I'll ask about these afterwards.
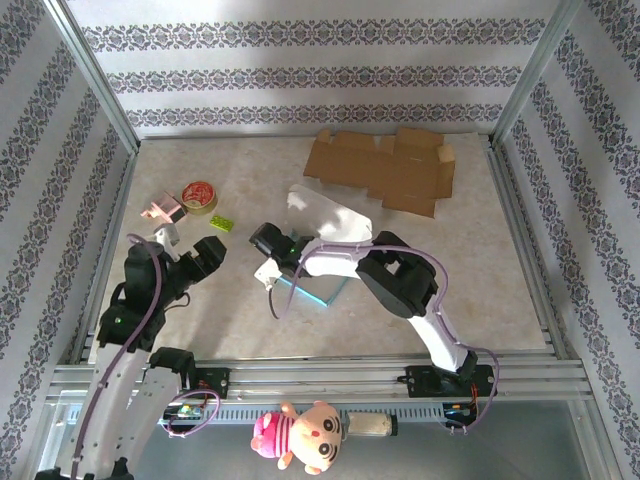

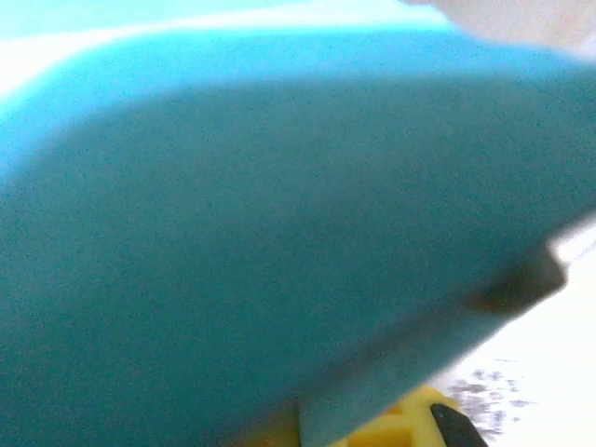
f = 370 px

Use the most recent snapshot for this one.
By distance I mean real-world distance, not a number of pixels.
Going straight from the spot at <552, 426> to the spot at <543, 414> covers 0.013 metres.
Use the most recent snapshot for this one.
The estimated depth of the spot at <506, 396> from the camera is 0.425 metres.
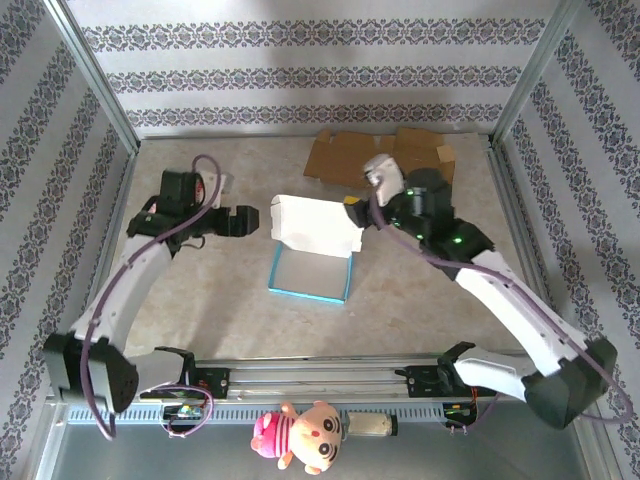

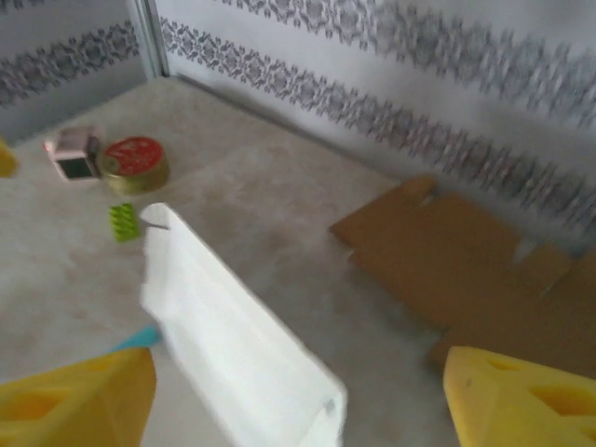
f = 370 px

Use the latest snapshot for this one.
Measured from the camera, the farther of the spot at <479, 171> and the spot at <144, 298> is the spot at <479, 171>.
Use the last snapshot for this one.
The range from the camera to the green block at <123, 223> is 0.499 metres.
